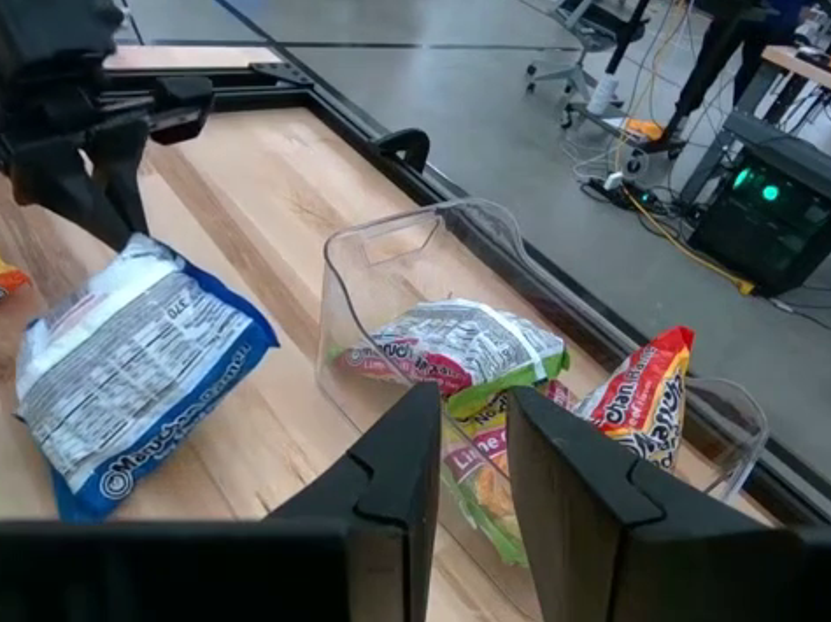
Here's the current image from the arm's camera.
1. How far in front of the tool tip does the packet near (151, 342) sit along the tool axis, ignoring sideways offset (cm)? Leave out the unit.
15.9
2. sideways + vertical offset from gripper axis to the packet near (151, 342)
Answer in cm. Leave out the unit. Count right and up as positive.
-14.3, -5.6
